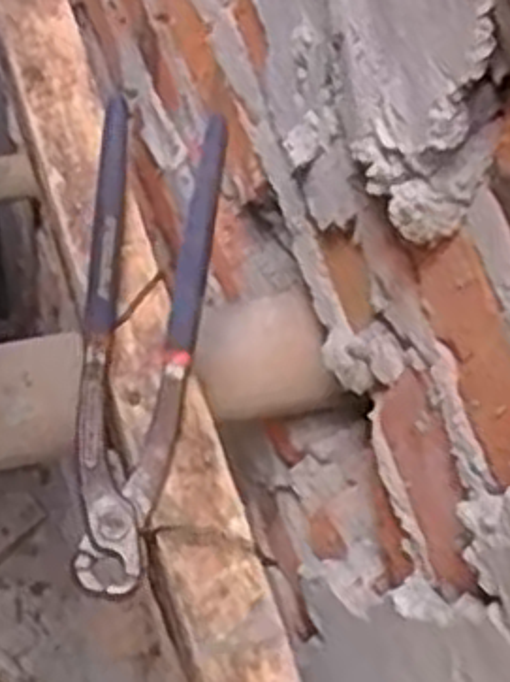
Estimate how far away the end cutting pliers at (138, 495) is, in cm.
49.5
